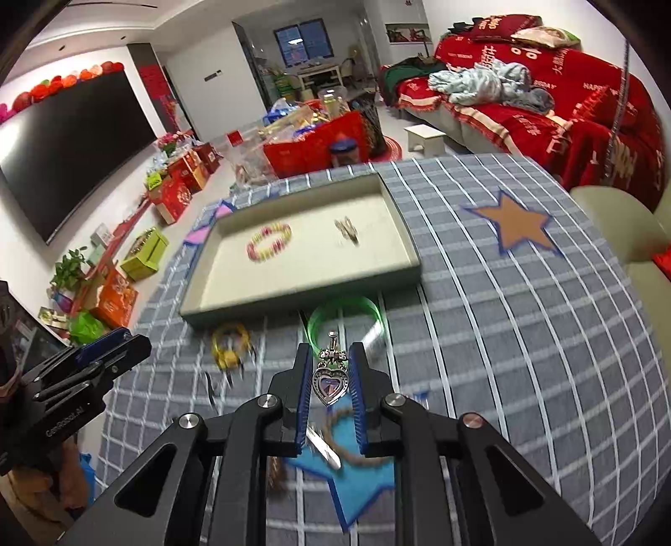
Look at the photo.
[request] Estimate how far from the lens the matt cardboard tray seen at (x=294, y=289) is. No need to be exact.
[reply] 26 centimeters.
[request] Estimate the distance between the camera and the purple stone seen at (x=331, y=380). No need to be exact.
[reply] 12 centimeters.
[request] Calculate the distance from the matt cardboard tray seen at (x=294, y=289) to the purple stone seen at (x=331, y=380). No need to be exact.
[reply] 14 centimeters.
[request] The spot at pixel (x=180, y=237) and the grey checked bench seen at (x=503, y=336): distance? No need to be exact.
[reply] 207 centimeters.
